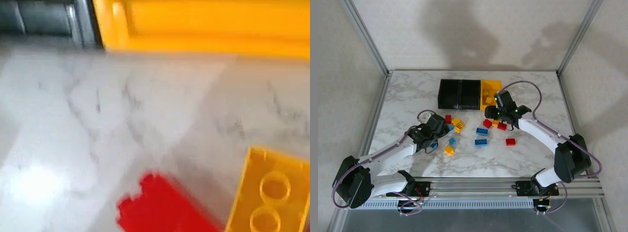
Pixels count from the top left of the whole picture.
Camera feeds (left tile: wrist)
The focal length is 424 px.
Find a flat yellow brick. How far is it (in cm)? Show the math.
Position in the image: (271, 202)
Edges: (236, 196), (307, 216)
Span in the image = sqrt((307 - 236)^2 + (216 - 196)^2) = 74 px
Actual span ≈ 3.1 cm
Depth = focal length * actual span / span in the image = 424 * 3.1 / 74 = 17.8 cm
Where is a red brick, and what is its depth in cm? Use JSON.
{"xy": [167, 225], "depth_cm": 19.1}
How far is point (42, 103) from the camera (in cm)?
25.7
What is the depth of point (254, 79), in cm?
22.1
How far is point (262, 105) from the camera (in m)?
0.218
